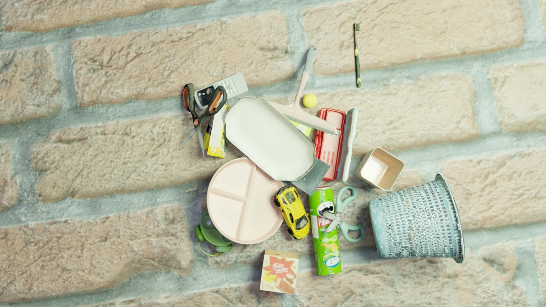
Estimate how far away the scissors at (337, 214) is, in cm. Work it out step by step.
Opposite edges: (349, 185), (349, 241)
Physical span parallel to the image plane ≈ 15.2 cm
Span in the image = 241 - 185 = 56 px
Focal length ≈ 390 px
Distance from the camera = focal length × physical span / span in the image = 390 × 15.2 / 56 = 105.9 cm
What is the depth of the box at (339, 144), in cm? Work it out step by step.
Opposite edges: (339, 110), (328, 181)
Physical span parallel to the image plane ≈ 19.4 cm
Span in the image = √((339 - 328)² + (181 - 110)²) = 72 px
Distance from the camera = focal length × physical span / span in the image = 390 × 19.4 / 72 = 105.1 cm
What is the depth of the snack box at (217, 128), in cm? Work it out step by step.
Opposite edges: (225, 104), (220, 158)
Physical span parallel to the image plane ≈ 14.6 cm
Span in the image = √((225 - 220)² + (158 - 104)²) = 54 px
Distance from the camera = focal length × physical span / span in the image = 390 × 14.6 / 54 = 105.4 cm
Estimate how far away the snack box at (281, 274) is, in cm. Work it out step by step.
Opposite edges: (282, 251), (277, 292)
Physical span parallel to the image plane ≈ 11.1 cm
Span in the image = √((282 - 277)² + (292 - 251)²) = 41 px
Distance from the camera = focal length × physical span / span in the image = 390 × 11.1 / 41 = 105.6 cm
